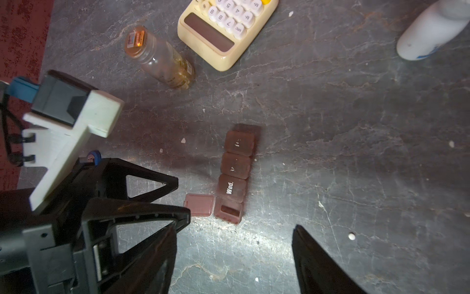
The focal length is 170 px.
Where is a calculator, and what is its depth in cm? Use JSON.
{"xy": [219, 26], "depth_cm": 25.3}
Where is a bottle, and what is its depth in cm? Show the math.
Location: (160, 60)
Endpoints: (149, 73), (170, 44)
Size in the image = √((170 − 149)² + (73 − 44)²) = 36 px
Actual size ≈ 4.7 cm
Distance = focal length × actual size / size in the image = 170 × 4.7 / 36 = 22.2 cm
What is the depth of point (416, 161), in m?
0.18
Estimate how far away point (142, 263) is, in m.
0.07
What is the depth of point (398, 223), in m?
0.18
